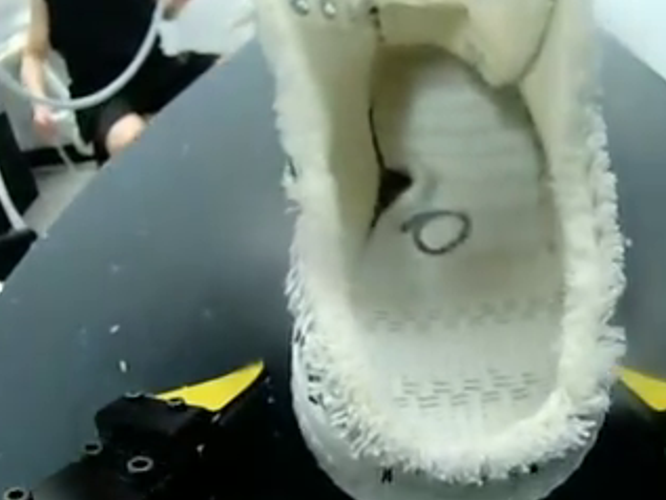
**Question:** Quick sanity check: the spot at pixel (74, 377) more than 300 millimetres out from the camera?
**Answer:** No.

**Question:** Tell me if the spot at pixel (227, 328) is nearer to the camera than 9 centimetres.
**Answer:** No.

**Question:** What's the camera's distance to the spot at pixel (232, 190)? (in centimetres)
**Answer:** 20.4 centimetres.

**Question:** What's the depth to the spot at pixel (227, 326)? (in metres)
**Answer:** 0.142 metres.

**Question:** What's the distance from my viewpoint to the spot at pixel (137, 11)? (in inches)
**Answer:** 42.9 inches.

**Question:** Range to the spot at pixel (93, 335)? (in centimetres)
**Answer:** 14.7 centimetres.

